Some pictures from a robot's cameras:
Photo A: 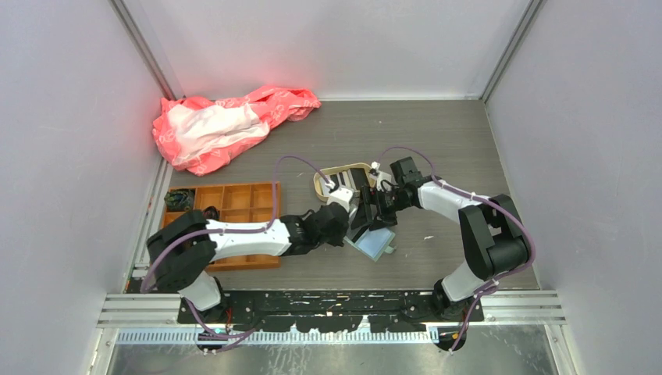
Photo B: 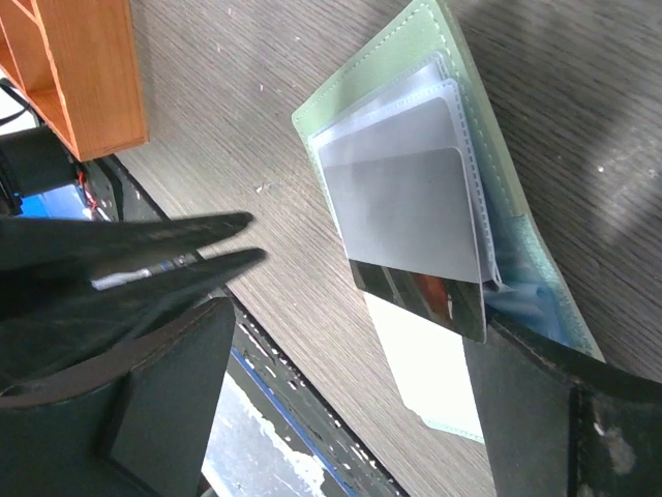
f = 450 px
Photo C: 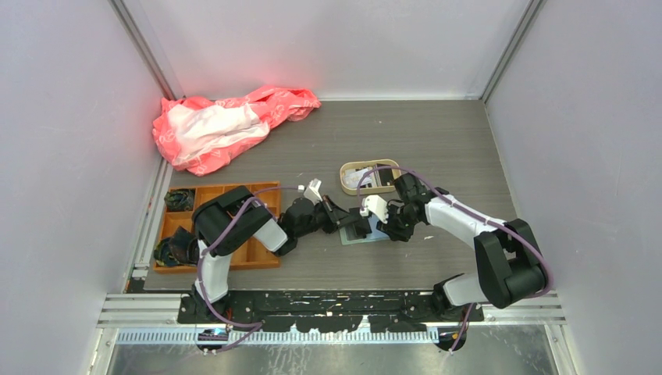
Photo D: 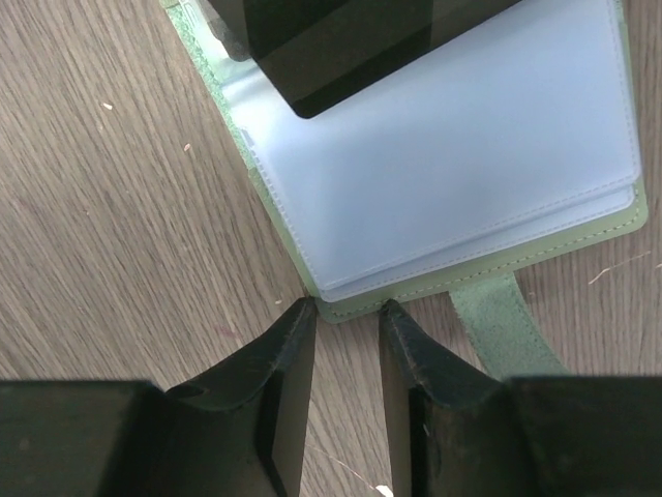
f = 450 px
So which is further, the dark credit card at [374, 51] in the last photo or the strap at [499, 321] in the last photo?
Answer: The strap.
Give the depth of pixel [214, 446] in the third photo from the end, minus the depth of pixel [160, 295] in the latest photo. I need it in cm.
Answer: 45 centimetres.
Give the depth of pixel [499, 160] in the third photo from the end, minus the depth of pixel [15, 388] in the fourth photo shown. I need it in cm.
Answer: 7 centimetres.
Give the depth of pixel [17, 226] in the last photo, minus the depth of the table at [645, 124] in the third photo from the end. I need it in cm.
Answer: 4 centimetres.
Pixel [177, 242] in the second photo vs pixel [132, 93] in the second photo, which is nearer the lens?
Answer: Pixel [177, 242] in the second photo.
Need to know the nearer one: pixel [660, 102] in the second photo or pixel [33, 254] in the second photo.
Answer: Pixel [660, 102] in the second photo.
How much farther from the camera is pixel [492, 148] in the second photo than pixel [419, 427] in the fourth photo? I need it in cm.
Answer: 5 centimetres.
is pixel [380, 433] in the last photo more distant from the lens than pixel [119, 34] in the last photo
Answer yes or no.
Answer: Yes.
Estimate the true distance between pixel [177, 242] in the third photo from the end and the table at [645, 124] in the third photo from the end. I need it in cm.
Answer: About 14 centimetres.
